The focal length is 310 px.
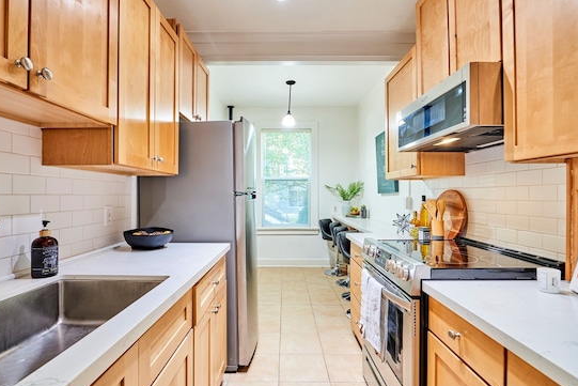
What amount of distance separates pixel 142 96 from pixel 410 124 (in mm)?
1524

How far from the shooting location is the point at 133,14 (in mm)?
1463

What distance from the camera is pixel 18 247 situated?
1227 millimetres

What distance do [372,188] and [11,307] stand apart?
159 inches

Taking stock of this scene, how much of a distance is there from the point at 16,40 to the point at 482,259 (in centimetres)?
197

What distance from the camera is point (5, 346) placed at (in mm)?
982

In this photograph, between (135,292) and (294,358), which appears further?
(294,358)

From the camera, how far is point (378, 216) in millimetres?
4152

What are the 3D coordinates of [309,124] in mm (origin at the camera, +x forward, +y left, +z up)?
(5156, -329, 1133)

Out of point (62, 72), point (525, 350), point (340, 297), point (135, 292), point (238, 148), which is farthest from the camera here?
point (340, 297)

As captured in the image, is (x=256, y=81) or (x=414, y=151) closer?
(x=414, y=151)

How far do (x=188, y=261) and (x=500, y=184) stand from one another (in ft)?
5.81

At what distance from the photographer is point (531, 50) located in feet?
3.82

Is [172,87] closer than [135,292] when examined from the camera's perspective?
No

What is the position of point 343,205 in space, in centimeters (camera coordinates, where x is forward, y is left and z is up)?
(492, -85, -21)

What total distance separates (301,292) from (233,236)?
2.09 metres

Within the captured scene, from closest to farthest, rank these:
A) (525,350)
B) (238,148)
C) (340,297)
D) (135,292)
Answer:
(525,350), (135,292), (238,148), (340,297)

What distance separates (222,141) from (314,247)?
3.40 meters

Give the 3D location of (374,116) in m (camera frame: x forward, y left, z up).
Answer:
(4.21, -1.15, 1.03)

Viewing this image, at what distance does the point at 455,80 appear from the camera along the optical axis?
1424 mm

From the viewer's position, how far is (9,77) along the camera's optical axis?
78 cm

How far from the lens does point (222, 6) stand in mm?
2121

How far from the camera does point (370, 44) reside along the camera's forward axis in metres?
2.58
